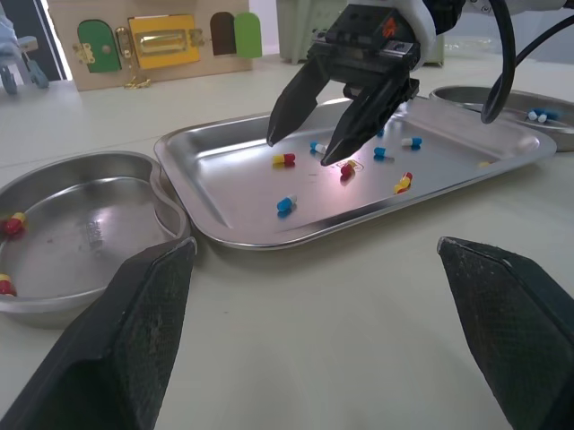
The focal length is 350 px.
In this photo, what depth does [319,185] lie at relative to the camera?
0.295 m

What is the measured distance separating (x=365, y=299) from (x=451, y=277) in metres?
0.091

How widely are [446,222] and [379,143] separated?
15.5cm

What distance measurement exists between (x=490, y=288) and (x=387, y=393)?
81 millimetres

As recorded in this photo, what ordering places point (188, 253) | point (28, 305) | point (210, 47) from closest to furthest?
point (188, 253)
point (28, 305)
point (210, 47)

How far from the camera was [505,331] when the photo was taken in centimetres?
7.3

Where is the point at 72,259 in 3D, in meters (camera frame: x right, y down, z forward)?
(-0.132, 0.026, 0.213)

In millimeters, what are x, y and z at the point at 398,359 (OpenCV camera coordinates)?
(48, 62, 152)

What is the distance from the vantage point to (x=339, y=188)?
29.0cm

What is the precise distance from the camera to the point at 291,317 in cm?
17.4

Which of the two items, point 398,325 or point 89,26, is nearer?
point 398,325

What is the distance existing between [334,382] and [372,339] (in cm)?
2.9

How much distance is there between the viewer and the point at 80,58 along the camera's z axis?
595mm

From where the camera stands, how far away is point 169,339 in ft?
0.261

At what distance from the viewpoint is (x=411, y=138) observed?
0.359 m

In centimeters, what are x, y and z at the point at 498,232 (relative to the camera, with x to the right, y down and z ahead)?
(13.9, 1.1, 23.1)

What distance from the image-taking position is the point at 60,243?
228 mm

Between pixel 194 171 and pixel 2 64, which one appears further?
pixel 2 64

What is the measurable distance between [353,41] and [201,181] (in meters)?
0.164

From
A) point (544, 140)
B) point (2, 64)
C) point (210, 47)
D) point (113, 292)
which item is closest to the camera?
point (113, 292)

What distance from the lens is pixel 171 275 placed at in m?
0.082

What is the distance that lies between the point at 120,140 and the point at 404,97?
29.6 centimetres

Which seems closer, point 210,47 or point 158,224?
point 158,224
